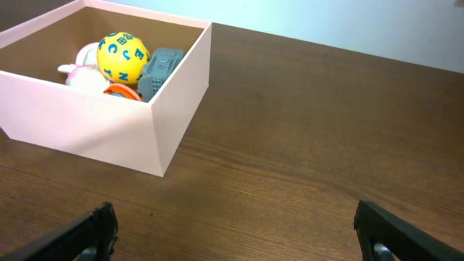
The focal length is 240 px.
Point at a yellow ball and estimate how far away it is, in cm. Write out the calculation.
Location: (123, 54)
Edge pixels: (110, 80), (132, 35)
Apparent span = √((132 - 110)² + (80 - 35)²) = 50 px
Actual span ≈ 6.2 cm
Distance from the camera = focal length · actual span / apparent span = 240 · 6.2 / 50 = 29.8 cm
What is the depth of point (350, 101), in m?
0.41
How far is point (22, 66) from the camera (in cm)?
26.1
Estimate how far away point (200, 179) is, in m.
0.26
